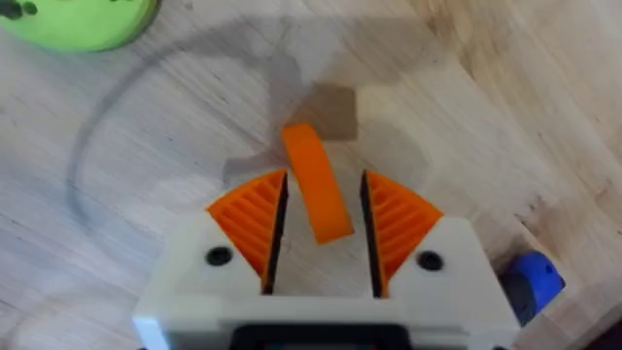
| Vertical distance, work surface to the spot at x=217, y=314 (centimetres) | 15.9 |
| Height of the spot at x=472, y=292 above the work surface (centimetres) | 16.4 |
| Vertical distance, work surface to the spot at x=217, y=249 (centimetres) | 13.0 |
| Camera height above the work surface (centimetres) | 23.9 |
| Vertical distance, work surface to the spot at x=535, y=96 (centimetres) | 0.0 |
